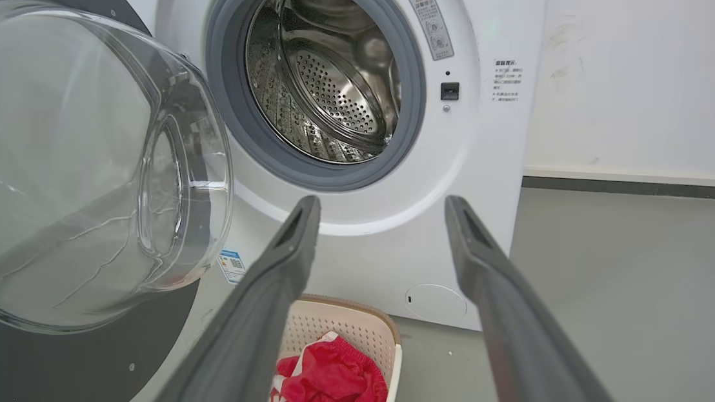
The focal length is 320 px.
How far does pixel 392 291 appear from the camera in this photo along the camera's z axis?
0.62 metres

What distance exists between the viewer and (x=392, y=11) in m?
0.36

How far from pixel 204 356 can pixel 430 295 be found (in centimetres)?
57.4

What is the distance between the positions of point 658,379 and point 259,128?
0.82 metres

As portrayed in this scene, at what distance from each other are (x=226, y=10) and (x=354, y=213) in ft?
1.17

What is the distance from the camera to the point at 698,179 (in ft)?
2.71

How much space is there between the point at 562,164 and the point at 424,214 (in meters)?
0.71

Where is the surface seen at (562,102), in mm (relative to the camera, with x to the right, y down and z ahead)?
(575, -276, 853)

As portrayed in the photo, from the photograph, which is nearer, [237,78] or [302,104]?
[237,78]

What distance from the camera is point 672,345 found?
54.8 cm

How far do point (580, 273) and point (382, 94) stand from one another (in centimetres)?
64.4

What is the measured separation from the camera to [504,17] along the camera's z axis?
315 millimetres

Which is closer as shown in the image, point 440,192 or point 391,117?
point 440,192

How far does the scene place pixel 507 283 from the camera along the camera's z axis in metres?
0.07

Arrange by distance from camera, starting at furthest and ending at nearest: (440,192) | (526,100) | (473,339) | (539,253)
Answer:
1. (539,253)
2. (473,339)
3. (440,192)
4. (526,100)

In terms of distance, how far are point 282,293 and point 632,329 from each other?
787 millimetres

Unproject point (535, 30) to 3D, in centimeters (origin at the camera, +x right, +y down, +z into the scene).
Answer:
(18.3, -17.7, 31.1)

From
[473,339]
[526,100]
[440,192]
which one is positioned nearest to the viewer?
[526,100]

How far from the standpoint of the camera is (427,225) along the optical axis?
1.646 feet

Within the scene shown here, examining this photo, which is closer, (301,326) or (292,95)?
(301,326)

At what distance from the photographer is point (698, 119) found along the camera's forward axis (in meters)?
0.76

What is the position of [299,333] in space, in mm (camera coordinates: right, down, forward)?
(-112, 253, 627)

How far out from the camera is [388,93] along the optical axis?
80.7 centimetres
